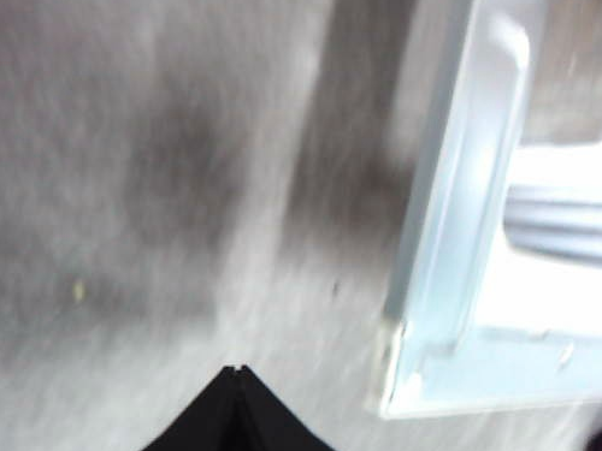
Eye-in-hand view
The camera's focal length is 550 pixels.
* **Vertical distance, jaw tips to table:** 3.1 centimetres
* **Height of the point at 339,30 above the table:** 0.0 centimetres
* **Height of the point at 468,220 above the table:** 5.0 centimetres
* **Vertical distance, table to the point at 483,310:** 5.0 centimetres
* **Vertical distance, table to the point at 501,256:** 4.9 centimetres
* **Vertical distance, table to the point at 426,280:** 5.0 centimetres
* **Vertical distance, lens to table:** 12.0 centimetres
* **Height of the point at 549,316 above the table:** 4.9 centimetres
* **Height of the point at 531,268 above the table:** 4.9 centimetres
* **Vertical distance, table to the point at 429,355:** 5.0 centimetres
